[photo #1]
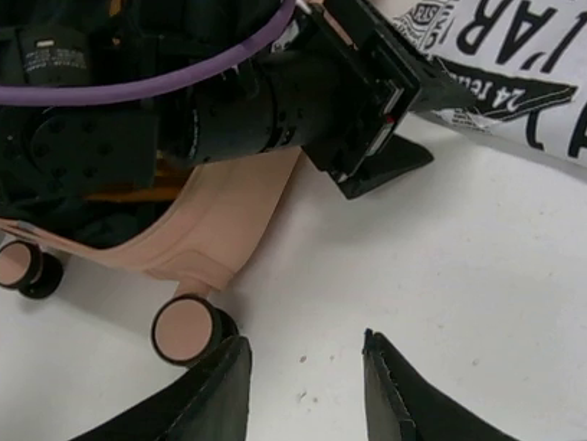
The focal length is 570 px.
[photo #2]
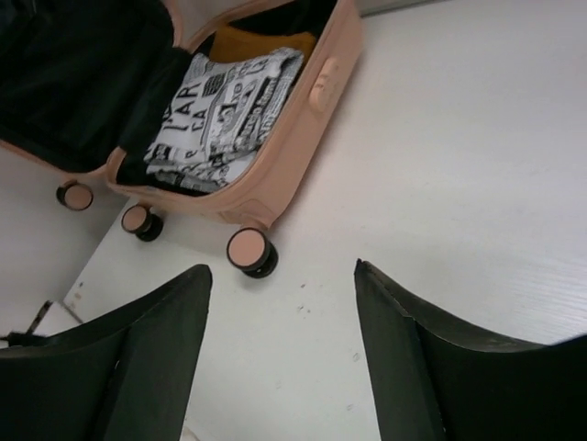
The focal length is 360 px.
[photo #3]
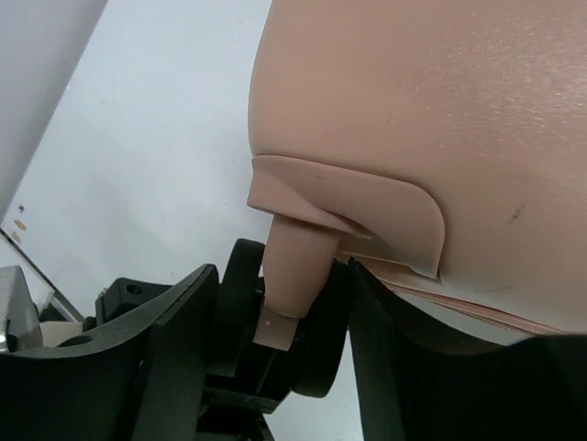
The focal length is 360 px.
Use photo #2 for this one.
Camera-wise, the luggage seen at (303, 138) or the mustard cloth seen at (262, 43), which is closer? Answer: luggage
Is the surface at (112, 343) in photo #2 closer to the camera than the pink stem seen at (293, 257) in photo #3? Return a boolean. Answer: True
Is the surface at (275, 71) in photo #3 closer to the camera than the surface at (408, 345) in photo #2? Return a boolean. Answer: False
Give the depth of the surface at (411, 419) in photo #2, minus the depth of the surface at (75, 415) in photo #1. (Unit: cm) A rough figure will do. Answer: -45
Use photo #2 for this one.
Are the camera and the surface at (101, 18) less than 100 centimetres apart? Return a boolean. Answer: True
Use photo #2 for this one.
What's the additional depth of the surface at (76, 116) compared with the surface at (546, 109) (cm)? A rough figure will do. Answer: 27
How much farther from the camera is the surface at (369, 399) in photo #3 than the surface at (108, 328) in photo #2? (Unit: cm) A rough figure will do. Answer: 2
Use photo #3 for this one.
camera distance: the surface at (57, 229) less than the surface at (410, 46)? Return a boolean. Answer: False
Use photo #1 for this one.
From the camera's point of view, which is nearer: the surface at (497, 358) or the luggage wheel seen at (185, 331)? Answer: surface at (497, 358)
